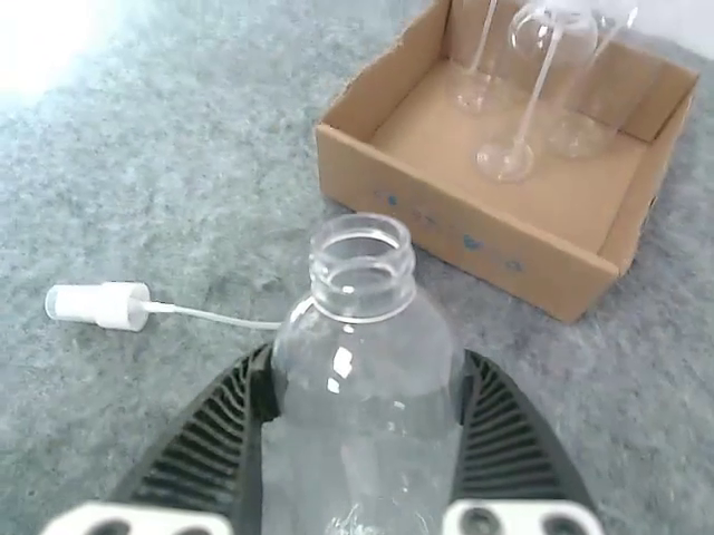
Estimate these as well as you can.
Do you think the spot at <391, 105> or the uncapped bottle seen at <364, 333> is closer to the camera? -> the uncapped bottle seen at <364, 333>
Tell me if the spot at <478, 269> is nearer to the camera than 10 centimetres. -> no
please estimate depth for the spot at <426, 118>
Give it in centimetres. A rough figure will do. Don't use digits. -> thirty-three centimetres
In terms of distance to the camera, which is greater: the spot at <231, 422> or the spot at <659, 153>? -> the spot at <659, 153>
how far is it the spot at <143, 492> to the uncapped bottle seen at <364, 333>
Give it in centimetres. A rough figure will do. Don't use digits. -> five centimetres
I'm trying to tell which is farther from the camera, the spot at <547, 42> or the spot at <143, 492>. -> the spot at <547, 42>
